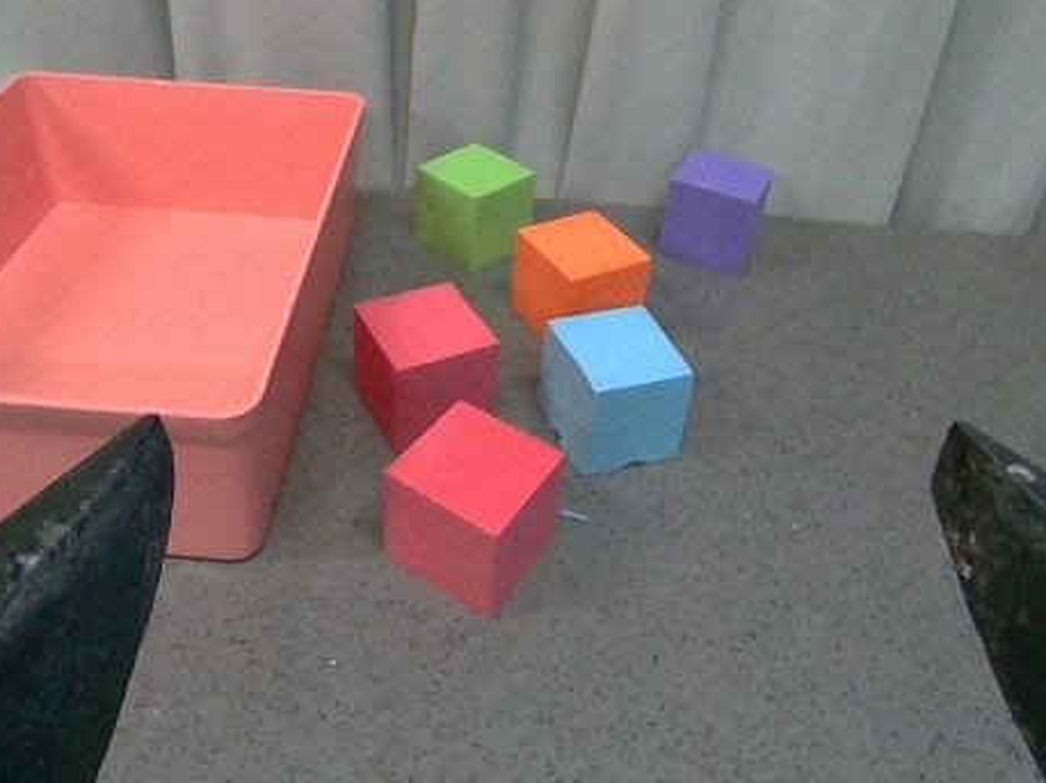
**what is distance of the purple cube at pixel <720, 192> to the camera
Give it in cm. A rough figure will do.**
About 63 cm

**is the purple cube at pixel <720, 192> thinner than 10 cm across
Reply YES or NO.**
YES

